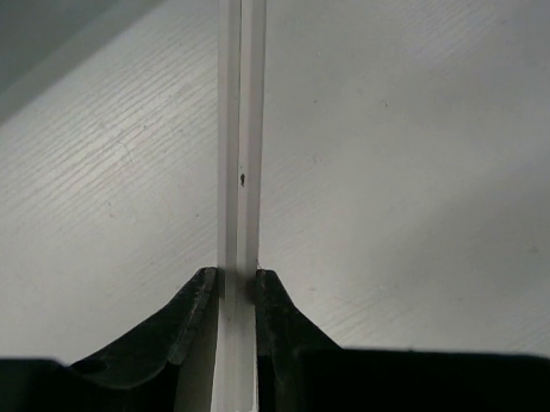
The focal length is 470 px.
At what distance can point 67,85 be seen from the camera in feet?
1.00

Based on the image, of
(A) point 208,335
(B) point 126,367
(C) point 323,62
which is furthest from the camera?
(C) point 323,62

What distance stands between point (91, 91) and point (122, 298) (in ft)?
0.47

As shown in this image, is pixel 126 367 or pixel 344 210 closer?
pixel 126 367

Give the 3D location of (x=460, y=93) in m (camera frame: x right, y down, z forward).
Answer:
(0.112, -0.068, 0.289)

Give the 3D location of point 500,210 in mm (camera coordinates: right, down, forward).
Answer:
(140, 3, 296)

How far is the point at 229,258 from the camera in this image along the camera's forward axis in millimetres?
139

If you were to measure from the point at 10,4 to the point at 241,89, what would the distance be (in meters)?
0.27

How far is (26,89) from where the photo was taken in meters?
0.31

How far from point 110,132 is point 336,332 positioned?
0.666 ft

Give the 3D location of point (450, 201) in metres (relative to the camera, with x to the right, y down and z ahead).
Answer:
(0.110, -0.002, 0.298)

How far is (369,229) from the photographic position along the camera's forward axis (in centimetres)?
30.3

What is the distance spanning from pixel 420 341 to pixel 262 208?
0.451 ft

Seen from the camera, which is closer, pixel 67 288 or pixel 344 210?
pixel 344 210

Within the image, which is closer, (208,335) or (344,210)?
(208,335)

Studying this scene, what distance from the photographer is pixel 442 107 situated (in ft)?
0.95

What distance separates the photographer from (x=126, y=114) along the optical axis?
12.02 inches

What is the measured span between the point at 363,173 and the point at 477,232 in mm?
81

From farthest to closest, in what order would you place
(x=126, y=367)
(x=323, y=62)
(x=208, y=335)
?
(x=323, y=62) > (x=208, y=335) > (x=126, y=367)

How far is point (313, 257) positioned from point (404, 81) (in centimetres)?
12.3

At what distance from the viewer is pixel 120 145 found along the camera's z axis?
1.011 ft

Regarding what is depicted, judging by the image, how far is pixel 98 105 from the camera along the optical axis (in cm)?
30.6

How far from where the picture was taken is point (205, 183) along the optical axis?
30.7 centimetres
